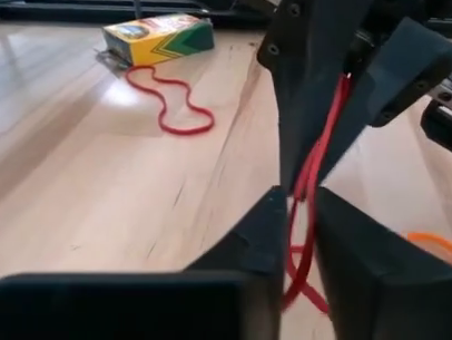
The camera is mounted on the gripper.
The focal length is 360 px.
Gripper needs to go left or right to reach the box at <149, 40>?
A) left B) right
A) left
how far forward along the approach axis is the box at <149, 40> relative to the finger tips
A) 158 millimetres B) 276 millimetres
B) 276 millimetres
